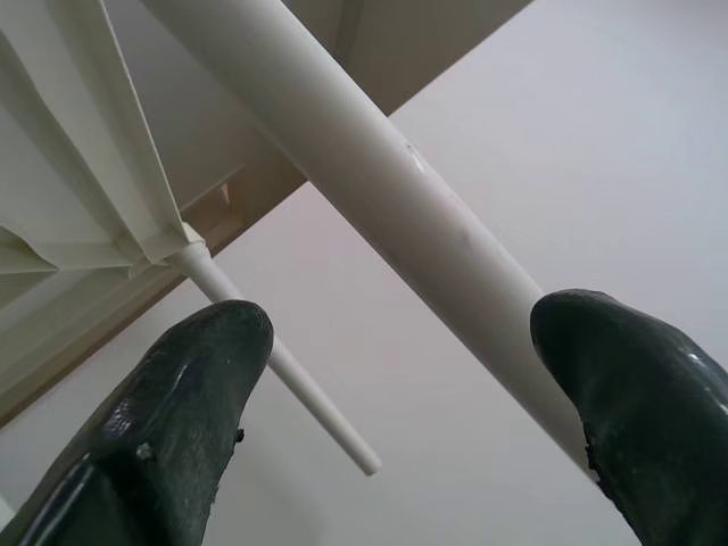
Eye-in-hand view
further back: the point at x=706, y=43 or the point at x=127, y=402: point at x=706, y=43
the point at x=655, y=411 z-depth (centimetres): 6.5
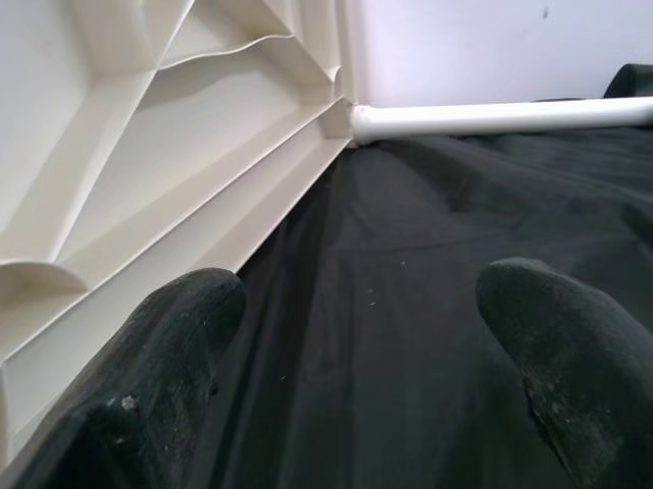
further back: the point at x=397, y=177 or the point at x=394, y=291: point at x=397, y=177
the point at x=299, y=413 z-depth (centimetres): 16.4
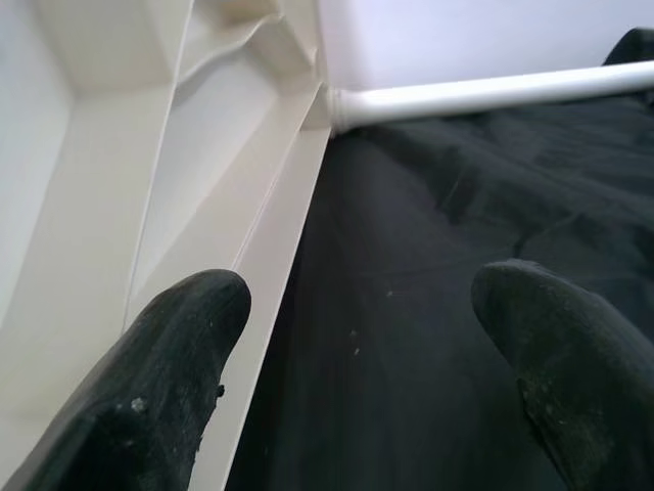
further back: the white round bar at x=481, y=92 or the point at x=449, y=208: white round bar at x=481, y=92
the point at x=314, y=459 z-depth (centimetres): 15.5
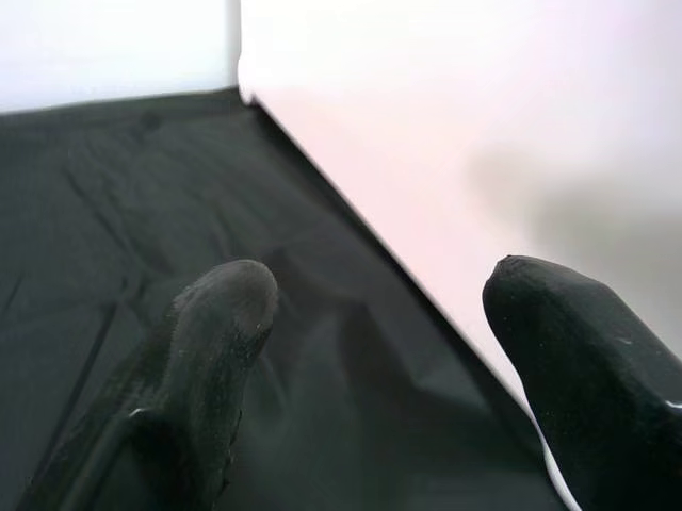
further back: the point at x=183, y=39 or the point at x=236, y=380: point at x=183, y=39
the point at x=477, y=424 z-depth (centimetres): 19.8
